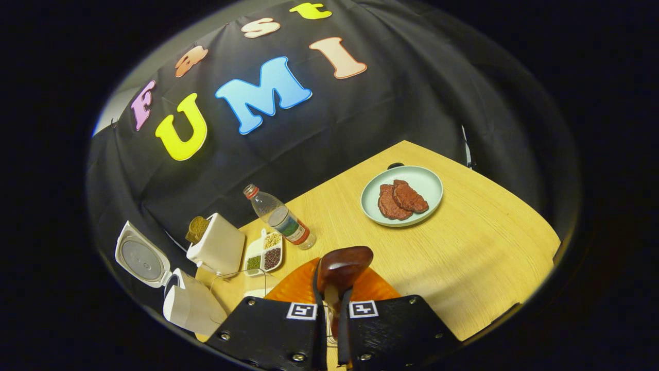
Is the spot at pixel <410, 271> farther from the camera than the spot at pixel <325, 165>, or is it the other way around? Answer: spot at pixel <325, 165>
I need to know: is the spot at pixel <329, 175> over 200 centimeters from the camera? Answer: no
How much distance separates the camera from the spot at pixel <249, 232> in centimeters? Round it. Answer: 59
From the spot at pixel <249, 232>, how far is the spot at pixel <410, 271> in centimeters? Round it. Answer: 59
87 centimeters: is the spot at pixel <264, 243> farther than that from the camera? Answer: no
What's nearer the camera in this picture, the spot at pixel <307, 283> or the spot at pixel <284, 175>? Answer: spot at pixel <307, 283>
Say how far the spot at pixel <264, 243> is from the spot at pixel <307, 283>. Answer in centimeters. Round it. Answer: 45
